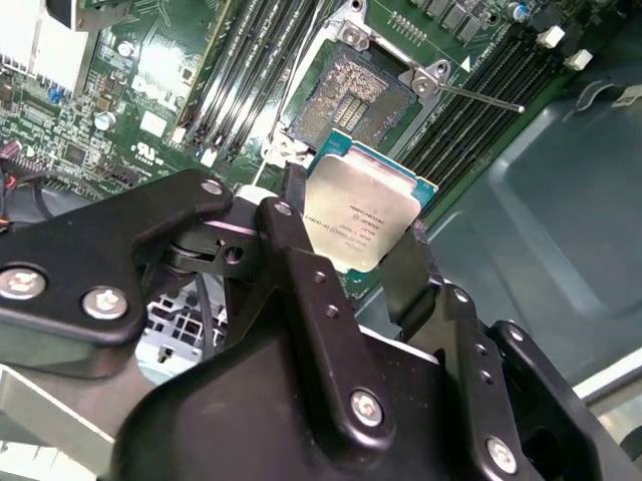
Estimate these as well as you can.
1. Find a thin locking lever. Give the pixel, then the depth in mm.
(482, 97), 175 mm
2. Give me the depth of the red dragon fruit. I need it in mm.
not in frame
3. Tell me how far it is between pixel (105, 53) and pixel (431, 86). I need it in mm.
177
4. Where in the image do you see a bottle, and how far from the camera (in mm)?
not visible
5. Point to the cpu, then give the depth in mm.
(368, 212), 146 mm
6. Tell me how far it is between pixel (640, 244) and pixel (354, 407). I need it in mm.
143
